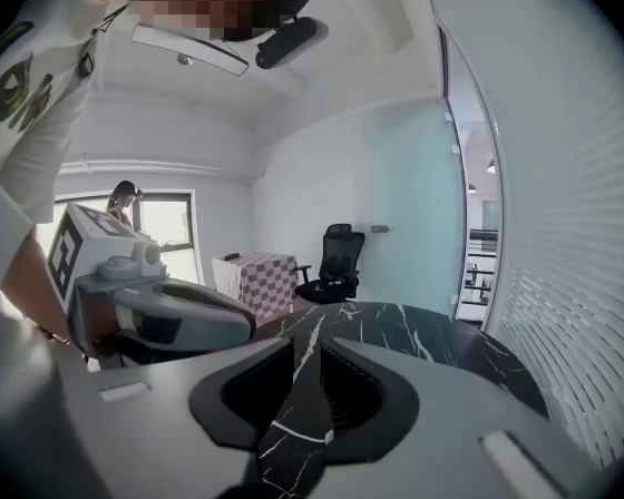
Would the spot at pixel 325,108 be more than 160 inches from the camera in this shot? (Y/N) N
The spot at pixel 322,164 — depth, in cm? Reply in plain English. The estimated depth of the spot at pixel 322,164 from the camera is 206.9 centimeters.
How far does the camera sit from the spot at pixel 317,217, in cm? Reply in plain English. From the lens, the spot at pixel 317,217 is about 221.3 centimeters away.
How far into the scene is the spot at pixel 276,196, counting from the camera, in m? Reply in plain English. The spot at pixel 276,196 has a depth from the camera of 2.652 meters.
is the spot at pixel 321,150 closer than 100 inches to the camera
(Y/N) Y
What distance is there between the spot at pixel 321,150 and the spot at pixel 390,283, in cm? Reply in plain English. Taking depth into account, the spot at pixel 321,150 and the spot at pixel 390,283 are 185.7 centimeters apart.
